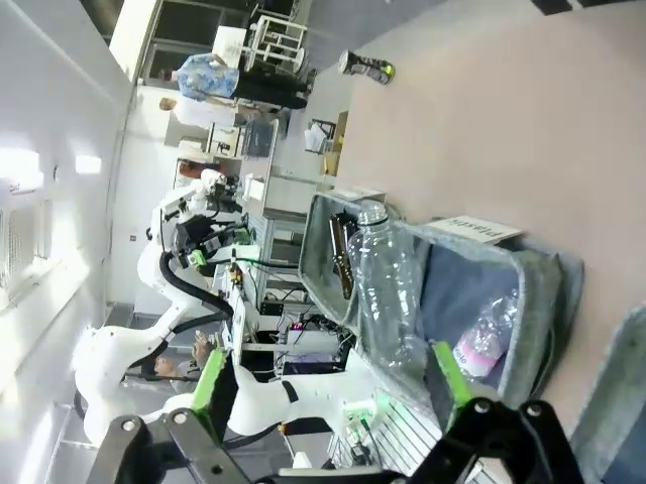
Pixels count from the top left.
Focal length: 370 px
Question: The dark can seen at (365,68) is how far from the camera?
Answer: 0.694 meters

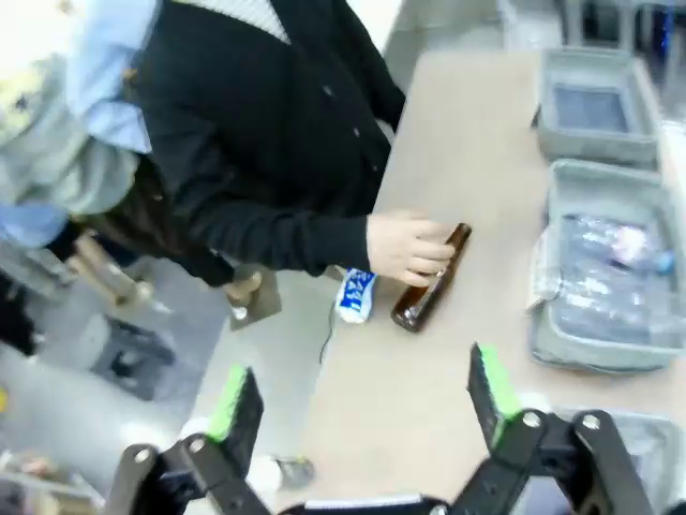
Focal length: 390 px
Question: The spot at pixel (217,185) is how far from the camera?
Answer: 0.593 meters

